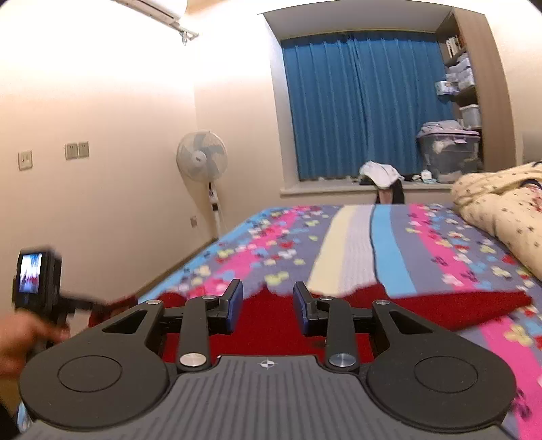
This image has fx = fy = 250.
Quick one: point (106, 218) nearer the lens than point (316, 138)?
Yes.
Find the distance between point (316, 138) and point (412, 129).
103cm.
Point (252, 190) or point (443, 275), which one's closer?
Point (443, 275).
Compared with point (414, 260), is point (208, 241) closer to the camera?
No.
